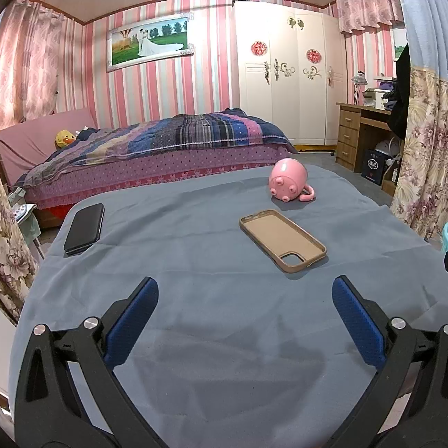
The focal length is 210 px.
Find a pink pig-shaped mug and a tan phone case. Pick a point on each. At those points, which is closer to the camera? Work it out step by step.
Pink pig-shaped mug: pixel (288, 174), depth ≈ 40.6 cm
Tan phone case: pixel (271, 231), depth ≈ 34.4 cm
Compare the depths: 34.4 < 40.6
Closer: tan phone case
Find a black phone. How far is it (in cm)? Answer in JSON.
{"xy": [84, 234], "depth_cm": 32.4}
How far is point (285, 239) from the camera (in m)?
0.322
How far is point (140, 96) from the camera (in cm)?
247.2
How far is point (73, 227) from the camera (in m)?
0.339
